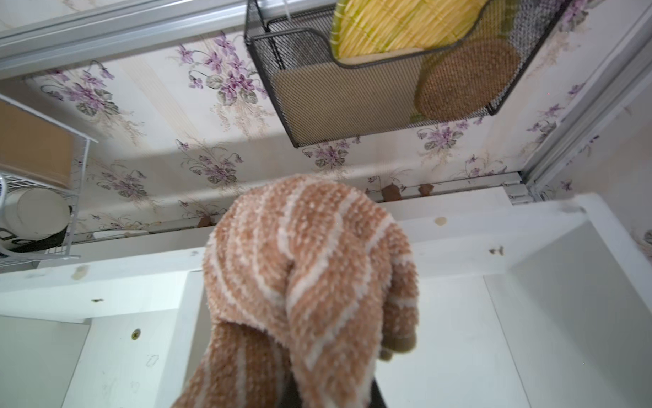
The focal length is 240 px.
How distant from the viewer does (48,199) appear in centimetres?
32.3

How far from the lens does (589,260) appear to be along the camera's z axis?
4.37 inches

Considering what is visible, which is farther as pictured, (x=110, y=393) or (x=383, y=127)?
(x=383, y=127)

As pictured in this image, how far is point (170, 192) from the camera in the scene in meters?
0.533

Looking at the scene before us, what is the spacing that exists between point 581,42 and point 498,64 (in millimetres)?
210

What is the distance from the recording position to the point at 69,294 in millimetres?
144

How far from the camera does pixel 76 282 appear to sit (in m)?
0.129

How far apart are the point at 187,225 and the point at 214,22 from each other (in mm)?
484

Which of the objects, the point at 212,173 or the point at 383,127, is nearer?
the point at 383,127

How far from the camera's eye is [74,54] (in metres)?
0.257

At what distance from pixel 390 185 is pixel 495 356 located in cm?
41.2

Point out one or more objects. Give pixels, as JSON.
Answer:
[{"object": "bunched cloth", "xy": [307, 269]}]

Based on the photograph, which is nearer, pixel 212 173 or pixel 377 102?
pixel 377 102

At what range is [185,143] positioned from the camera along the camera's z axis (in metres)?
0.431

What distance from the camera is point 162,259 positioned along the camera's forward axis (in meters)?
0.128

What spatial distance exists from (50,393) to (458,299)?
1.126 feet

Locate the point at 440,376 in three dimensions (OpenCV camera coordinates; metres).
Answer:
(0.085, 0.119, 0.178)

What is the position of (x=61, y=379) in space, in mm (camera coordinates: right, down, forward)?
(-226, 140, 204)
